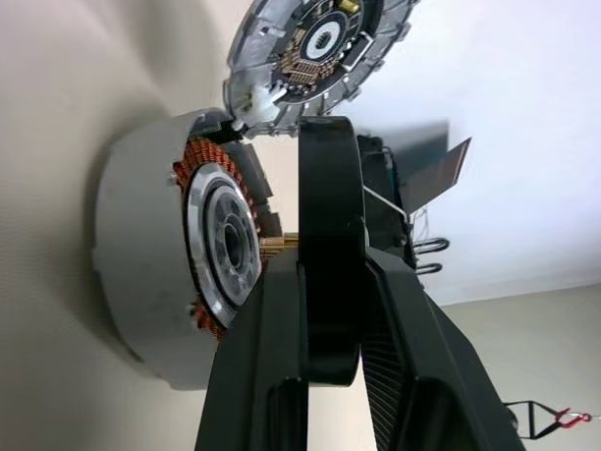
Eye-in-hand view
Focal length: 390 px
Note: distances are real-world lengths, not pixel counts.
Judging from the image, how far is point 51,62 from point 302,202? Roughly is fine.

77 millimeters

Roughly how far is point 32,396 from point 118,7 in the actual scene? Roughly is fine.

127 millimeters

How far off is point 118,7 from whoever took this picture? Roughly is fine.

136 millimeters

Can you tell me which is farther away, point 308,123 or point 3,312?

Point 308,123

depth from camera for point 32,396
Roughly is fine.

76 millimeters

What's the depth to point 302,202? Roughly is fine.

87 millimeters

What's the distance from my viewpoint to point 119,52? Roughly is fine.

131 millimeters

